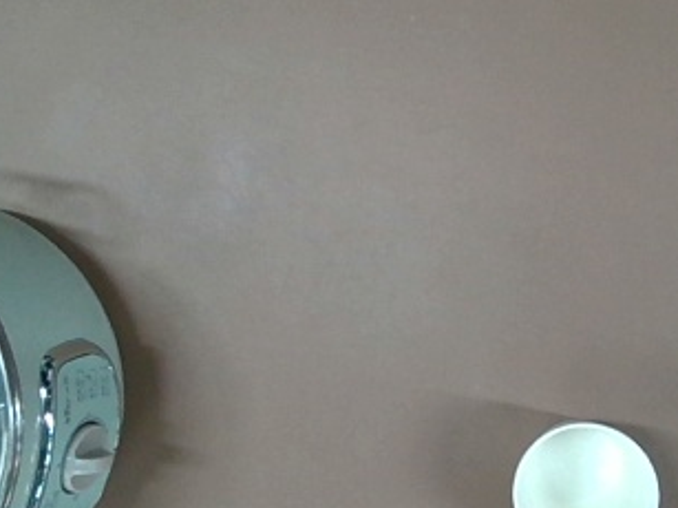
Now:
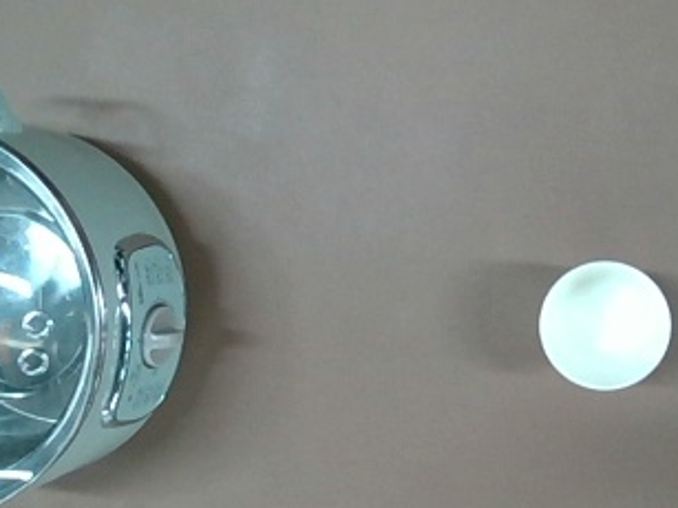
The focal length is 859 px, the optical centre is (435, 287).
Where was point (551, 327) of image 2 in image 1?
[525, 493]
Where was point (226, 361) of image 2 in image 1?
[161, 478]
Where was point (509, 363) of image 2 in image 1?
out of view
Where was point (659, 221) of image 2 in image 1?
[651, 371]
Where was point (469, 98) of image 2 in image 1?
[456, 217]
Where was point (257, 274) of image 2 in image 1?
[205, 386]
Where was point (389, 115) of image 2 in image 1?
[368, 228]
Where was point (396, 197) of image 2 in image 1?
[367, 317]
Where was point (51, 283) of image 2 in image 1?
out of view
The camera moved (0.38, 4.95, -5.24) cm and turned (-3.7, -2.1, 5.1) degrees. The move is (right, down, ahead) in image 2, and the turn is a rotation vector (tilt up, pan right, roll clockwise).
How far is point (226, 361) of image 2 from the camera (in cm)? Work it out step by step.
In image 1: (161, 478)
Lens distortion: small
Without the rotation = (161, 478) rotated by (3.7, 2.1, -5.1) degrees = (214, 440)
Disparity in y = 440 - 361 = 79 px
Pixels from centre = 440 - 287 = 153 px
Depth = (focal length * move down - pixels from centre * move ahead) / disparity = (859 * 4.95 - 153 * (-5.24)) / 79 = (4252.05 - (-801.72)) / 79 = 5053.77 / 79 = 64.0 cm
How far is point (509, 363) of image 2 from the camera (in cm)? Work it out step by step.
In image 1: out of view, so can't triangulate
Depth by eye: about 60.4 cm
